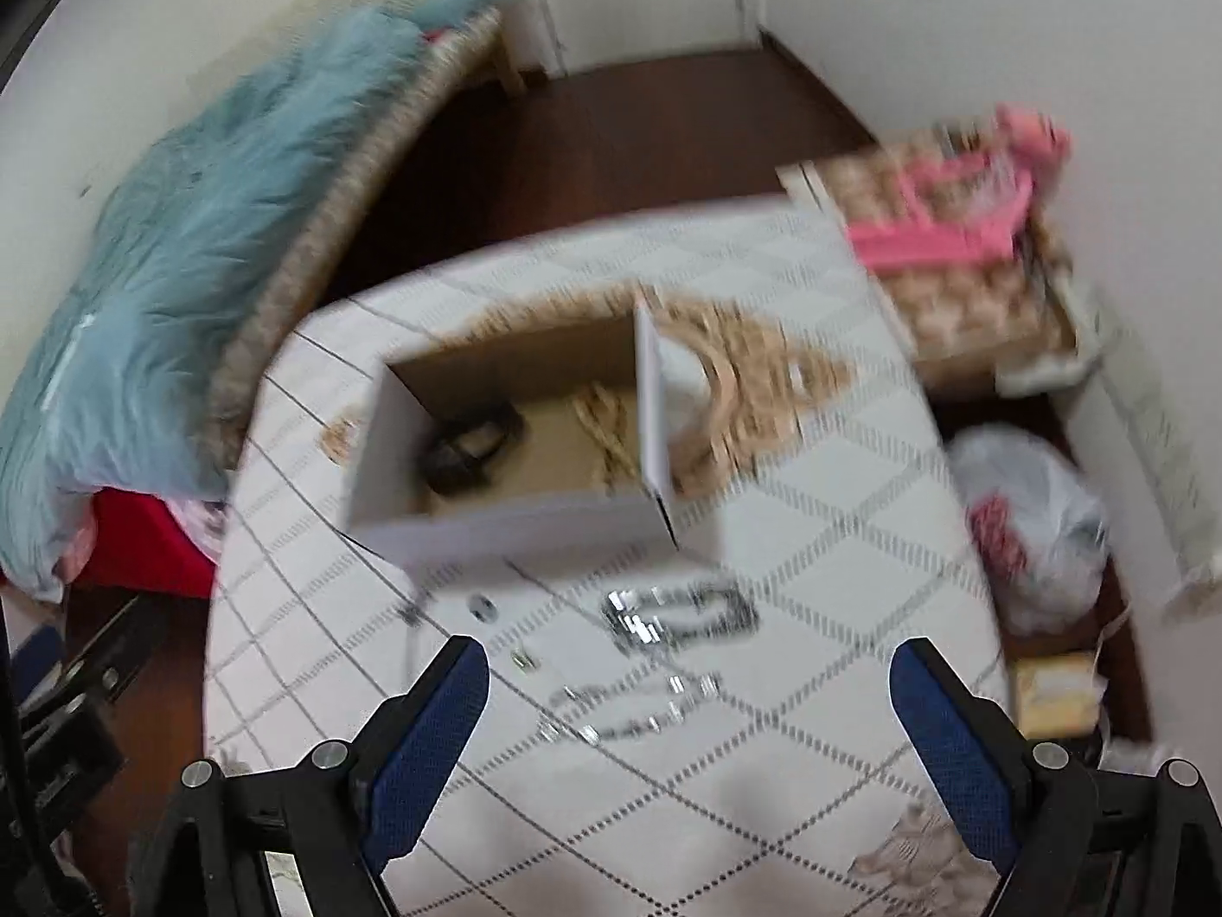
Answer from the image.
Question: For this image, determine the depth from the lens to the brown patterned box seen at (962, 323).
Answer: 61.8 centimetres

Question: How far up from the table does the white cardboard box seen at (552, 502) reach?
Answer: 7.2 centimetres

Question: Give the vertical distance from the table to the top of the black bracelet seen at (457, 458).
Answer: 3.2 centimetres

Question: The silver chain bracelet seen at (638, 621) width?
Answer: 3.1 centimetres

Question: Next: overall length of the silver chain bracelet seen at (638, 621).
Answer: 8.0 centimetres

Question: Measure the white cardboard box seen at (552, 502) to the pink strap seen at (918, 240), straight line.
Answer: 70.6 centimetres

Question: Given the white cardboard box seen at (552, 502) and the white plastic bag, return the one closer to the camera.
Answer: the white cardboard box

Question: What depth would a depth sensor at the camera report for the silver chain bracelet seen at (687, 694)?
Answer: 26.0 centimetres

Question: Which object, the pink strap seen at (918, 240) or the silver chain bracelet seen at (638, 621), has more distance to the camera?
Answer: the pink strap

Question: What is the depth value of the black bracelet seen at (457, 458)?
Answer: 30.6 centimetres

